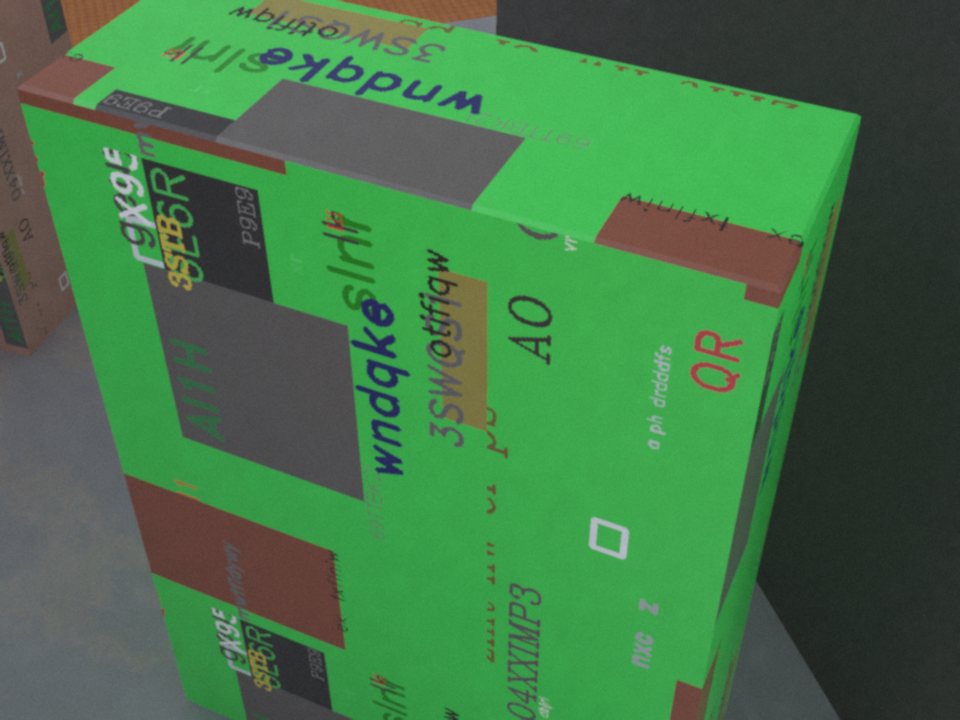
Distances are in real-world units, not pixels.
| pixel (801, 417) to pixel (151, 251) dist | 7.6 in |
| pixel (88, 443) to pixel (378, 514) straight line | 8.6 in |
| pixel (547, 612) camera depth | 10.8 in |
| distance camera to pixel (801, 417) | 14.2 in |
